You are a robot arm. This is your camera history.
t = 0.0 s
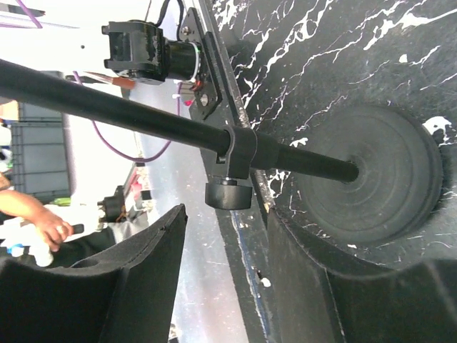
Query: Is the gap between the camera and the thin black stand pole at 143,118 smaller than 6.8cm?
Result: No
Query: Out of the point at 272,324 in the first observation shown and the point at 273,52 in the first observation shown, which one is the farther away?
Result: The point at 272,324 in the first observation shown
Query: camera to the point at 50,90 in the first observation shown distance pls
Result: 9.8cm
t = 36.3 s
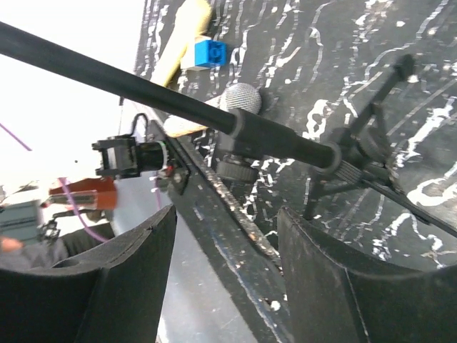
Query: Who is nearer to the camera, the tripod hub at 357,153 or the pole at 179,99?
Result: The pole
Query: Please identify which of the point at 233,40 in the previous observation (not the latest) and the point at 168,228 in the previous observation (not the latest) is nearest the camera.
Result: The point at 168,228 in the previous observation (not the latest)
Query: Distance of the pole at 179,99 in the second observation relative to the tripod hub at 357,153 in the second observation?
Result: 11.3cm
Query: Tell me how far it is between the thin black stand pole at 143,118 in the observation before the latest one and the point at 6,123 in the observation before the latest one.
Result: 251.7cm
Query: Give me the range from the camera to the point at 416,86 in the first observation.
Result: 20.3cm
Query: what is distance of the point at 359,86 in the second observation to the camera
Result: 26.8cm
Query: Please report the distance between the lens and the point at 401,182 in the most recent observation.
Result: 24.9cm
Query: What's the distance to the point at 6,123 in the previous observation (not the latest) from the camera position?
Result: 203.2cm
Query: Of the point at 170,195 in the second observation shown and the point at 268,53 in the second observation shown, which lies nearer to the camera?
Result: The point at 268,53 in the second observation shown
